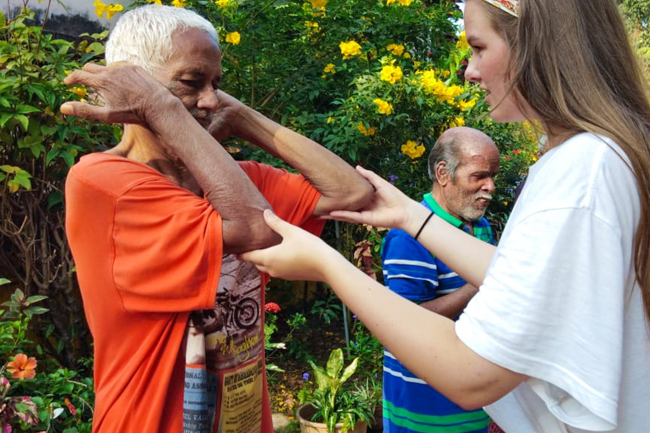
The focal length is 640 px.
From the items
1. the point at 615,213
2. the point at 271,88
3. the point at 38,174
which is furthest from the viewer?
the point at 271,88

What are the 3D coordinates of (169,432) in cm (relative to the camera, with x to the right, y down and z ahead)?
(-33, 46, 139)

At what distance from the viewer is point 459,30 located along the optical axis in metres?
4.47

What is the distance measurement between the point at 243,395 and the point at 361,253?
2.53m

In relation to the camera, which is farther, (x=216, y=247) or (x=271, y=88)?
(x=271, y=88)

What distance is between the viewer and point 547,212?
1.02 meters

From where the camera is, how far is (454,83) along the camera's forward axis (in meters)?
4.49

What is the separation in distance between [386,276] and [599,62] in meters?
1.49

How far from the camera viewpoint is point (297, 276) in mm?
1307

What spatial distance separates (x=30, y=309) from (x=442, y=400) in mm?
1951

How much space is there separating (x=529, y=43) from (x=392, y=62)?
102 inches

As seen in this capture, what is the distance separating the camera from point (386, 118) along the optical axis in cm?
364

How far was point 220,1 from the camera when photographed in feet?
11.6

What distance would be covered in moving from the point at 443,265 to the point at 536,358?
1444 millimetres

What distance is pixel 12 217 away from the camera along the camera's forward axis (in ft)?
11.1

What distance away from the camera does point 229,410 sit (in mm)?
1450

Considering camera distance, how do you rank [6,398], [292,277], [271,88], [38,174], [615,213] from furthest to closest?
[271,88] → [38,174] → [6,398] → [292,277] → [615,213]

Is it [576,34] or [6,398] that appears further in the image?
[6,398]

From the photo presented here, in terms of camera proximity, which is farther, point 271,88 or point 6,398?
point 271,88

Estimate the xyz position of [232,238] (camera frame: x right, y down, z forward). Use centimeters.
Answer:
(-19, 4, 131)

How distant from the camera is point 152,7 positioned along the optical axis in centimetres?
148

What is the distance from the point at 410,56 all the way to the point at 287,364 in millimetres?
2235

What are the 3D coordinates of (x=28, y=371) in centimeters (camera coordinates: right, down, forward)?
(-123, 65, 276)
